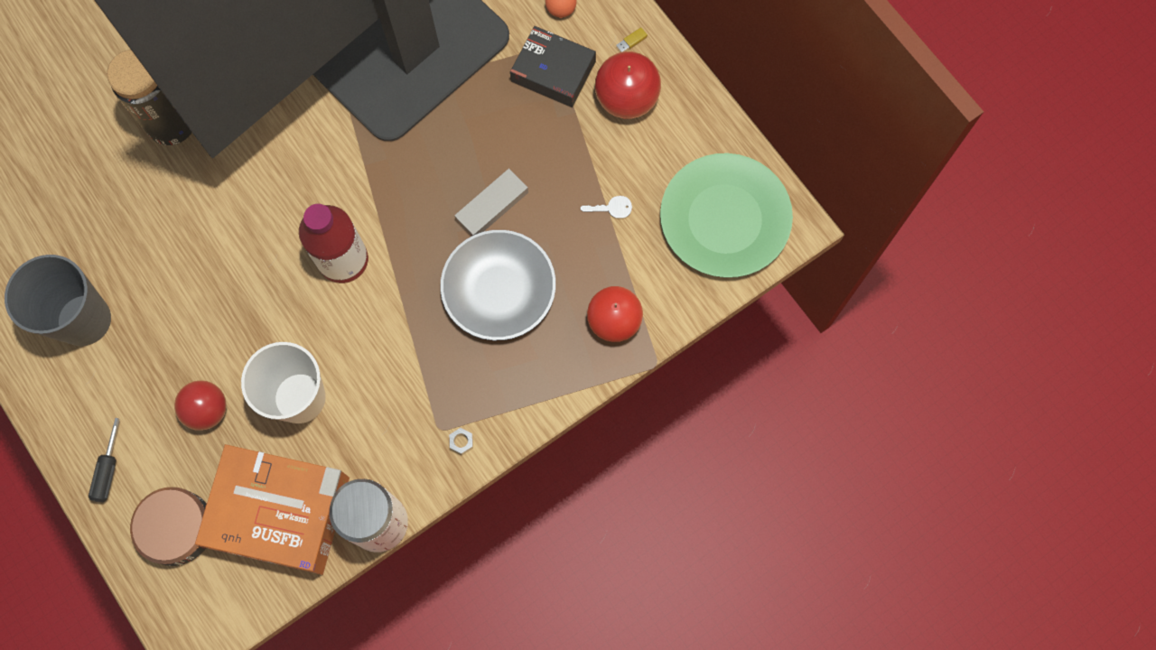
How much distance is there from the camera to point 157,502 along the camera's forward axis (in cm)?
137.0

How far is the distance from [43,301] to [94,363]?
91mm

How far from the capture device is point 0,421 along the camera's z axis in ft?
6.930

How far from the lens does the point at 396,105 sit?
59.88 inches

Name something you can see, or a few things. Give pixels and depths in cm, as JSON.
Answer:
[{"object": "nut", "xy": [457, 434], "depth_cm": 141.1}, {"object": "plate", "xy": [726, 215], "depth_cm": 148.7}]

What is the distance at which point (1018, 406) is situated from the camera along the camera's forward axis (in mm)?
2105

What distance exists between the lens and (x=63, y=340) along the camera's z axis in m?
1.407

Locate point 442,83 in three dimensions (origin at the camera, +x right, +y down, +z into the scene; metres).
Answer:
(-0.167, -0.299, 1.528)

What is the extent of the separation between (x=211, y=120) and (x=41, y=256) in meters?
0.250

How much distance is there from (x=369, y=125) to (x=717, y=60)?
0.566m

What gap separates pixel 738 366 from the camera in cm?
212.7

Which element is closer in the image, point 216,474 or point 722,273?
point 216,474

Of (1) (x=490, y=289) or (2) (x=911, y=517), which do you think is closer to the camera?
(1) (x=490, y=289)

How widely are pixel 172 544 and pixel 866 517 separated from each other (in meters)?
1.163

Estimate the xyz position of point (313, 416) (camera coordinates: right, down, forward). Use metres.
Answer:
(-0.303, 0.105, 1.418)

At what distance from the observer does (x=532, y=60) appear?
1.515 m

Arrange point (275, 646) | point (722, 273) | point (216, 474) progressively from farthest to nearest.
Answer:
point (275, 646) > point (722, 273) > point (216, 474)

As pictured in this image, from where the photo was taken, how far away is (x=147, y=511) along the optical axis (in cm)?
136.7
